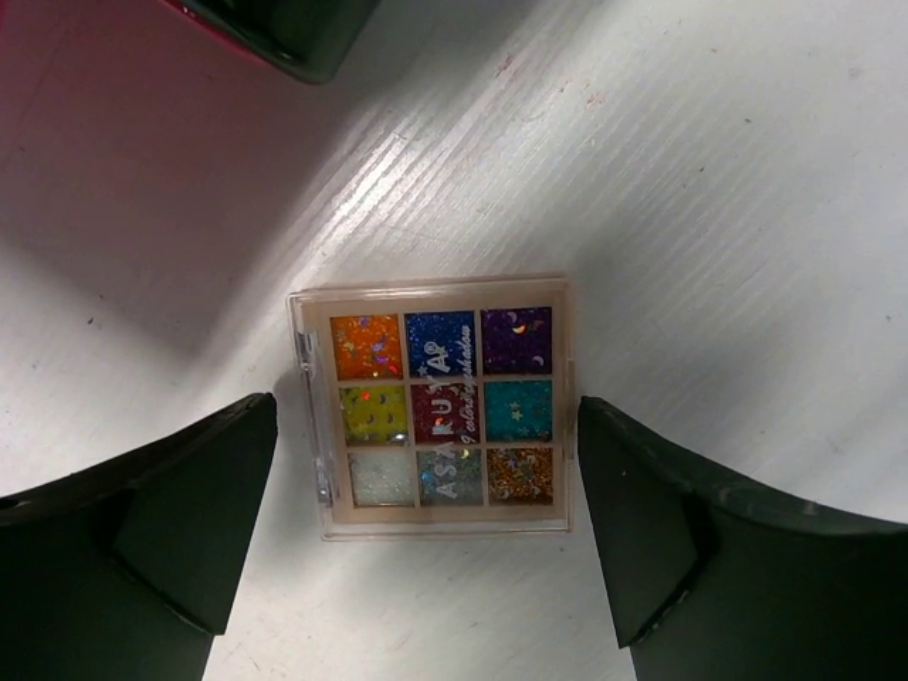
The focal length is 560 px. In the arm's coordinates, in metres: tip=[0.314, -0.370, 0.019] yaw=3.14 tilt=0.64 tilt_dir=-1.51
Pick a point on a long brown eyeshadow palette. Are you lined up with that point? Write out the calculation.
Long brown eyeshadow palette: pixel (440, 410)
Going straight down, the gripper lands at: (424, 405)
Error right in the picture ≈ 0.004 m
Error up in the picture ≈ -0.001 m
Picture right, in the arm's axes = (cos(yaw), sin(yaw)) = (cos(3.14), sin(3.14)) = (-1.000, 0.002)
Picture up, in the arm's axes = (-sin(yaw), cos(yaw)) = (-0.002, -1.000)
Move = error right × picture right + error up × picture up = 0.004 × (-1.000, 0.002) + (-0.001) × (-0.002, -1.000) = (-0.004, 0.001) m
Target = tip + move = (0.314, -0.370) + (-0.004, 0.001) = (0.310, -0.369) m
Length of the move = √((-0.004)² + 0.001²) = 0.004 m
Lined up (within 0.02 m)? 0.004 < 0.02, so yes
